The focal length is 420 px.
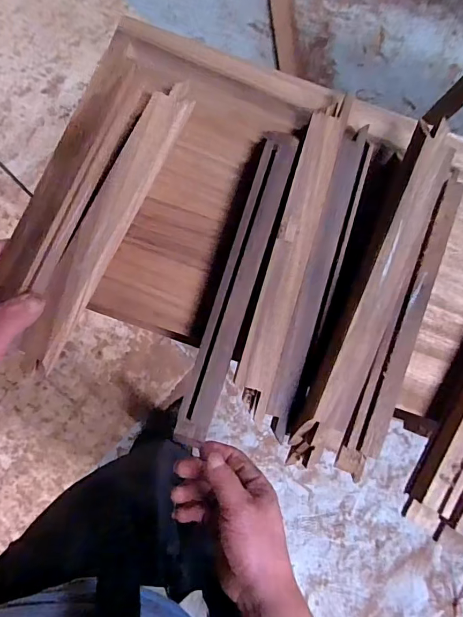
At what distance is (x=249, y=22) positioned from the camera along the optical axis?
1391mm

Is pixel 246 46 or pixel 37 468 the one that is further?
pixel 246 46

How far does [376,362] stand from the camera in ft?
1.283

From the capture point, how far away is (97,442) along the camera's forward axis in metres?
1.196

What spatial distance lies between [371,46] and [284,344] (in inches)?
55.66

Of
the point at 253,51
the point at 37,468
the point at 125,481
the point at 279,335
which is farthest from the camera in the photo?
the point at 253,51

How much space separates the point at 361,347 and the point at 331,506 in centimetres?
105.8

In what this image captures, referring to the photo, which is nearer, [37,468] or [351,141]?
[351,141]

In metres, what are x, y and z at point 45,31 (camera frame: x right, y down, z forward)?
(-0.562, -0.838, 1.262)

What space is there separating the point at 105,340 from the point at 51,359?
85.9 cm

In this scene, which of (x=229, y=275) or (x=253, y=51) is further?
(x=253, y=51)

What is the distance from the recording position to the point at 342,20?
1.394m

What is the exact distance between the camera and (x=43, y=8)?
4.160 ft

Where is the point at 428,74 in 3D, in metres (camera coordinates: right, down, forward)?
(0.660, -0.784, 1.398)

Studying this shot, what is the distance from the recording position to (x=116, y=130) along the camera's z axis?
1.237ft

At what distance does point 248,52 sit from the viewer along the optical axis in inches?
54.72

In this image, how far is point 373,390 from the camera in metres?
0.392

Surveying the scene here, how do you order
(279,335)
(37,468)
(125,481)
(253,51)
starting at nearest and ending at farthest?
1. (279,335)
2. (125,481)
3. (37,468)
4. (253,51)

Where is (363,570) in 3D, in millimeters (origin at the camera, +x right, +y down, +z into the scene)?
(394, 785, 1250)

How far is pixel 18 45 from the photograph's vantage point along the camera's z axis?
1260 millimetres

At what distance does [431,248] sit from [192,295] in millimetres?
239

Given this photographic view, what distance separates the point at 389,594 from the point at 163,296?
4.309ft

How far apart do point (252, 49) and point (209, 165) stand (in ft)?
3.907
